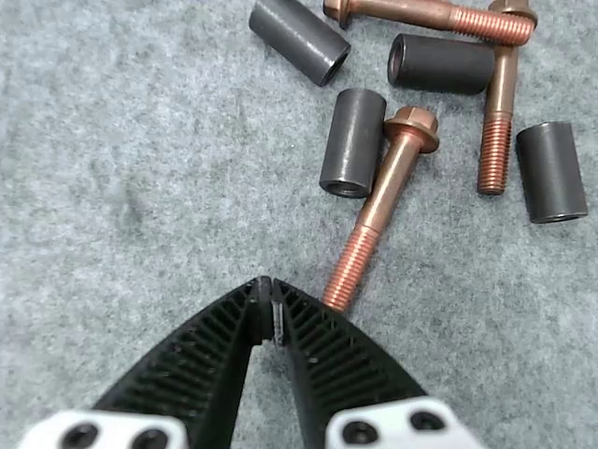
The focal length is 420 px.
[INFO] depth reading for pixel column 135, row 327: 13.9 cm
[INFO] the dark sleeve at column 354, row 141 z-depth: 13.8 cm
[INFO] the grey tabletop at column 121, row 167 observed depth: 14.9 cm
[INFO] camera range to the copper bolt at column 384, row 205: 14.4 cm
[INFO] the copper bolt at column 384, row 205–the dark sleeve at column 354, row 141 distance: 2.4 cm
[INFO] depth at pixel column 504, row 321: 14.9 cm
